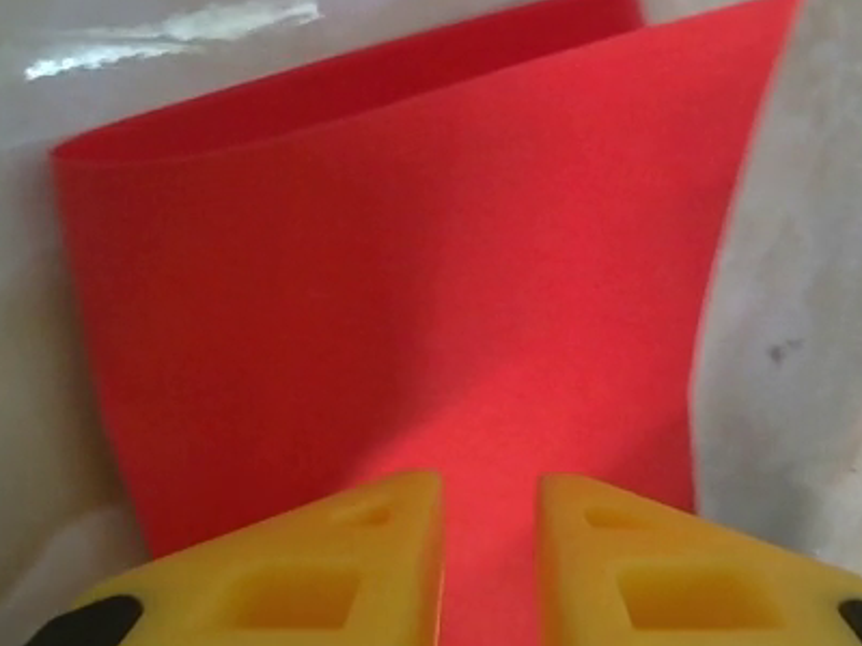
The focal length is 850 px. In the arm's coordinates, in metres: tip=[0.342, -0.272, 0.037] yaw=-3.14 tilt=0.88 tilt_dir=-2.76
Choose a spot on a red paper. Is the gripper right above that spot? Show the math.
Red paper: at (423, 250)
Spot straight below the gripper: (380, 460)
Error right in the picture ≈ 0.006 m
Error up in the picture ≈ 0.026 m
Picture right, in the arm's axes = (cos(yaw), sin(yaw)) = (cos(-3.14), sin(-3.14)) = (-1.000, -0.002)
Picture up, in the arm's axes = (-sin(yaw), cos(yaw)) = (0.002, -1.000)
Move = error right × picture right + error up × picture up = 0.006 × (-1.000, -0.002) + 0.026 × (0.002, -1.000) = (-0.006, -0.026) m
New position = tip + move = (0.342, -0.272) + (-0.006, -0.026) = (0.336, -0.298) m
Distance to move = √((-0.006)² + (-0.026)²) = 0.027 m
Lined up (within 0.02 m)? 0.027 ≥ 0.02, so no
